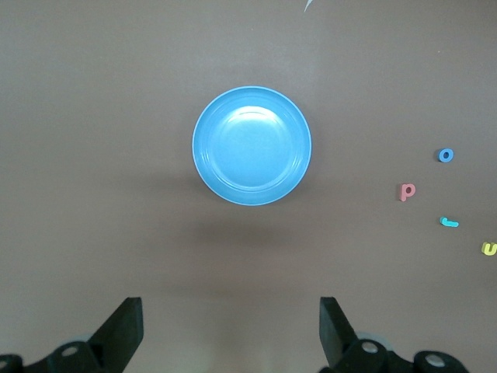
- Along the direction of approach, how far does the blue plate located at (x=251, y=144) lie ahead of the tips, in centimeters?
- 36.3 cm.
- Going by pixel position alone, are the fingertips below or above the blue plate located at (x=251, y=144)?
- Below.
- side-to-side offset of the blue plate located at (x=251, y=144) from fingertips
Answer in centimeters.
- Right by 1.1 cm.
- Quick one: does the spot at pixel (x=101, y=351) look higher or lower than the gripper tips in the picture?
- Lower.
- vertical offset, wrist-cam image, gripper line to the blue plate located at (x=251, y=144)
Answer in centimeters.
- Up by 10.8 cm.
